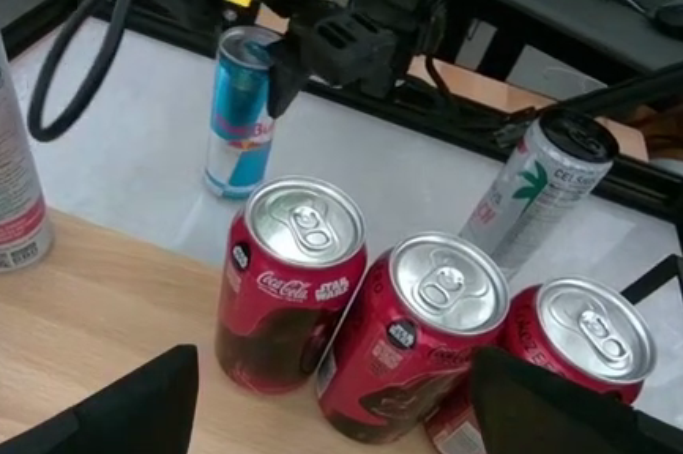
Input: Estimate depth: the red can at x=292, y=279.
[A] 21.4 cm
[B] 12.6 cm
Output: [A] 21.4 cm
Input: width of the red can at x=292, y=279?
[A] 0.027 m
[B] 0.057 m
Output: [B] 0.057 m
